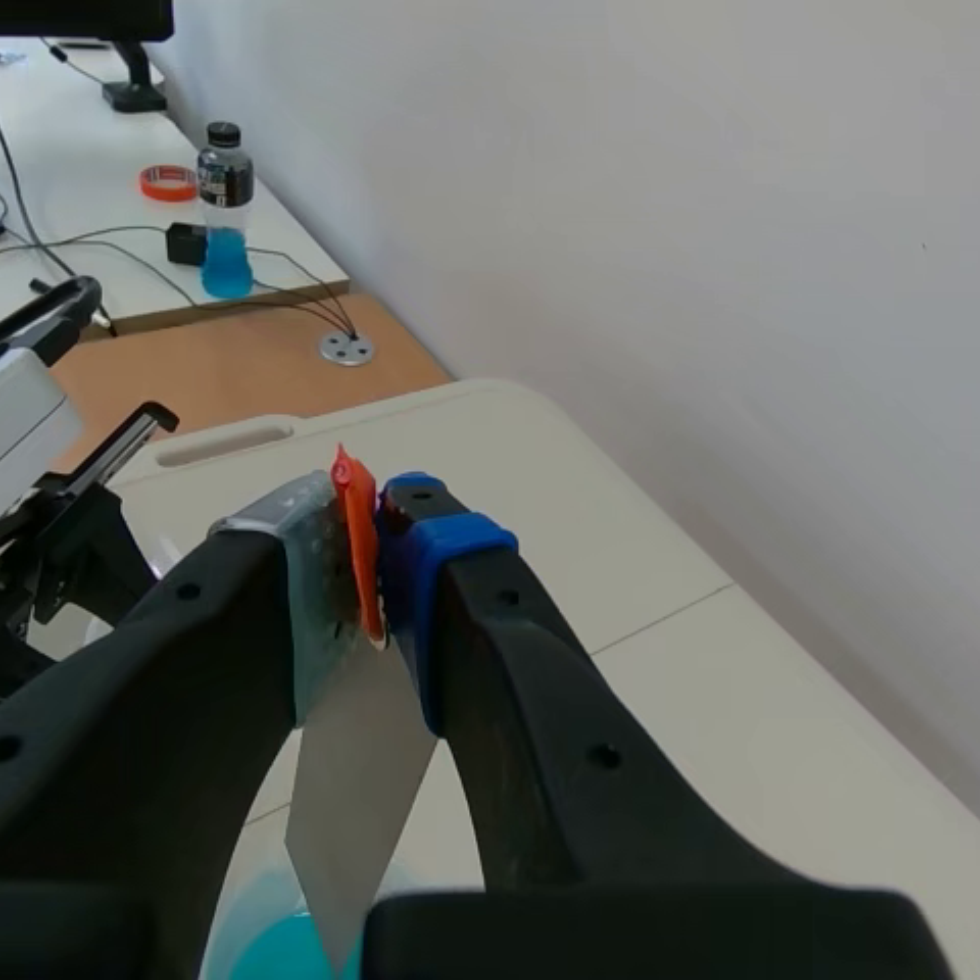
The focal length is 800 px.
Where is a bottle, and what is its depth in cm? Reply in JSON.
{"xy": [225, 172], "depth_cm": 96.0}
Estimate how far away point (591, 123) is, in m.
0.733
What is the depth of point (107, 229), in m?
1.146
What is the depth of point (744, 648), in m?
0.532
